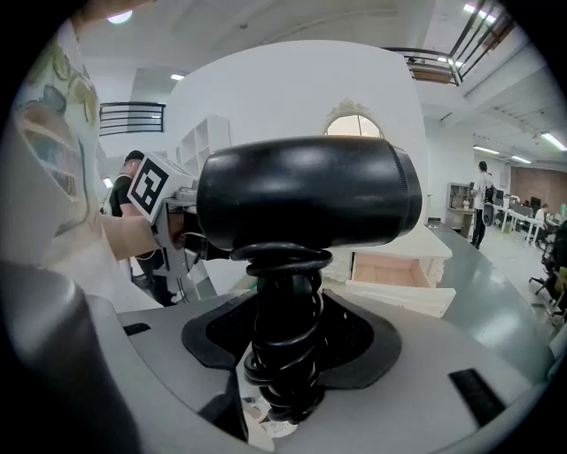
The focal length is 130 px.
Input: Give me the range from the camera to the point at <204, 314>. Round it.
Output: About 6 centimetres
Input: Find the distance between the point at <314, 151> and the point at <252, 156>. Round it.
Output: About 4 centimetres
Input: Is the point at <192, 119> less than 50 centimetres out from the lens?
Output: No
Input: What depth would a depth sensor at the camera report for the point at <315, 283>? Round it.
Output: About 10 centimetres
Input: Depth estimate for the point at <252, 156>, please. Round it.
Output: About 7 centimetres
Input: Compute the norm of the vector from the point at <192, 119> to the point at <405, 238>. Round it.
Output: About 260 centimetres
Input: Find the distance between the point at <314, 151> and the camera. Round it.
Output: About 7 centimetres
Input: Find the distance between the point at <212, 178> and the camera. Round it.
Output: About 8 centimetres
